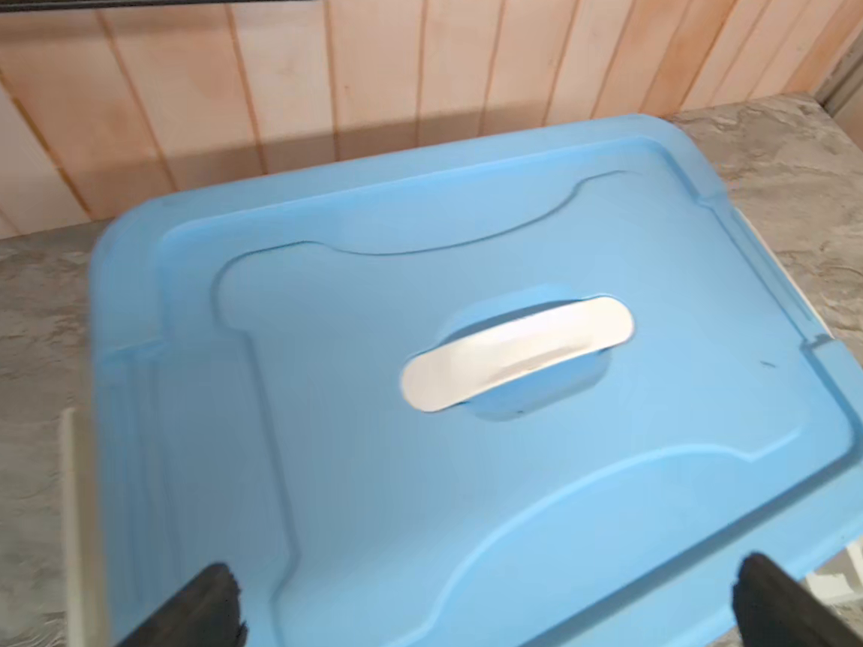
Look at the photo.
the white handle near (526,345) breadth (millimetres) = 24
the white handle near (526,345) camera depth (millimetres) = 227
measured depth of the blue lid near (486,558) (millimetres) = 185
